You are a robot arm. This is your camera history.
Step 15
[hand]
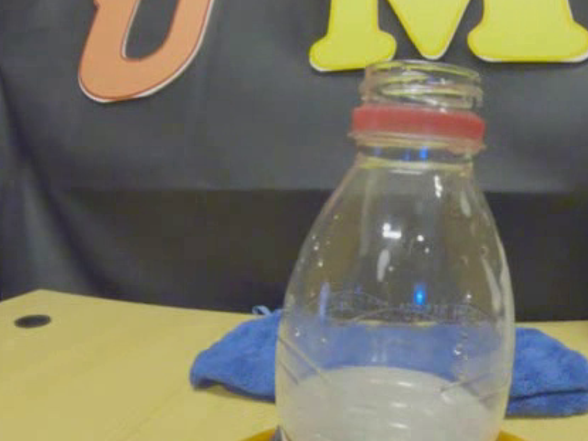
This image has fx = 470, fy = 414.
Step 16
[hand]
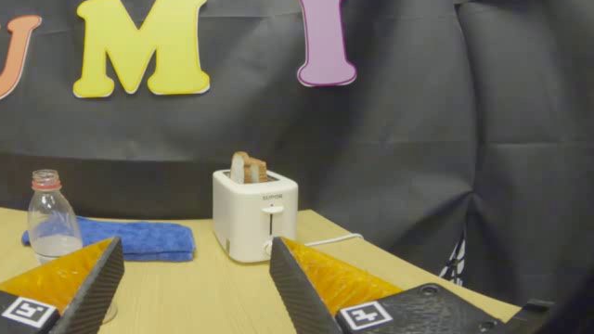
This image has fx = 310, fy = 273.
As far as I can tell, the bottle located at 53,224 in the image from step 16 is 8.3 inches from the camera.
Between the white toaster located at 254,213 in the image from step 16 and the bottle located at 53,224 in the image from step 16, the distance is 12.1 inches.
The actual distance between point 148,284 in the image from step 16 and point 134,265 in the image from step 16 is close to 2.9 inches.
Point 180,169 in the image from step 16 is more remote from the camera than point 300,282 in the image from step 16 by 20.8 inches.
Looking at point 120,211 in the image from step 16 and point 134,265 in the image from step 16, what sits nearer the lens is point 134,265 in the image from step 16.
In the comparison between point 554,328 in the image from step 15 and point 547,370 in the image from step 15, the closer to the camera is point 547,370 in the image from step 15.
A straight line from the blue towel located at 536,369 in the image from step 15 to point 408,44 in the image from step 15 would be 17.2 inches long.
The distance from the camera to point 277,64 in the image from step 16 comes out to 24.7 inches.
